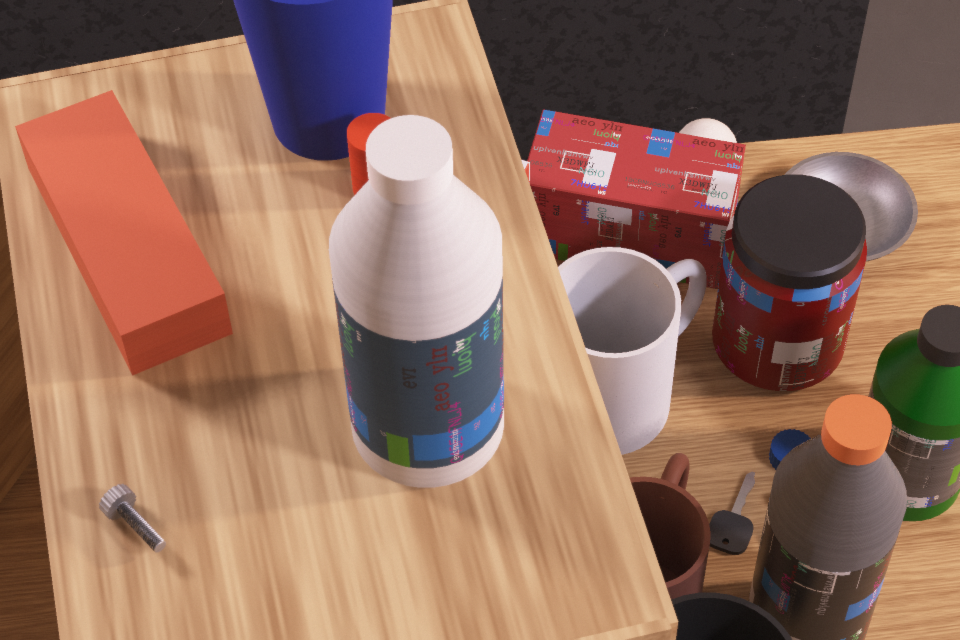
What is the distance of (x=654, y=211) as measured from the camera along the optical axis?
3.712 feet

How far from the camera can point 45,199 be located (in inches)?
34.58

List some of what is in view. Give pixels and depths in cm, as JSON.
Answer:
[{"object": "bolt", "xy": [124, 509], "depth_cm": 77.8}, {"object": "mug", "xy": [630, 319], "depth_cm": 111.7}]

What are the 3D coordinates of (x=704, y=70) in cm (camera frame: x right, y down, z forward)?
(19.3, -21.4, 166.2)

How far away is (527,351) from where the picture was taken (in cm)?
83.2

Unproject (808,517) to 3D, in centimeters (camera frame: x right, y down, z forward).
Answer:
(15.4, 9.2, 90.6)

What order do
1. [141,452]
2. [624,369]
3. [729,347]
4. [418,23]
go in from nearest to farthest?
[141,452] < [418,23] < [624,369] < [729,347]

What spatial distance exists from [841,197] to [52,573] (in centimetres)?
50.5

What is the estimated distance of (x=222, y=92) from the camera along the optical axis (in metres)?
0.924

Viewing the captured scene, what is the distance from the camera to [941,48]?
2212 mm

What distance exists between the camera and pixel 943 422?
1.000 metres

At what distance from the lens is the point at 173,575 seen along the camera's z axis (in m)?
0.771

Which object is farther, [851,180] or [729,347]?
[851,180]

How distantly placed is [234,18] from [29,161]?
27.45 inches

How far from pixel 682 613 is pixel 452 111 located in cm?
26.9

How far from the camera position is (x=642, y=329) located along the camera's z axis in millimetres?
1118

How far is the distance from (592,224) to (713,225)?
0.243 ft

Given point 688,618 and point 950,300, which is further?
point 950,300
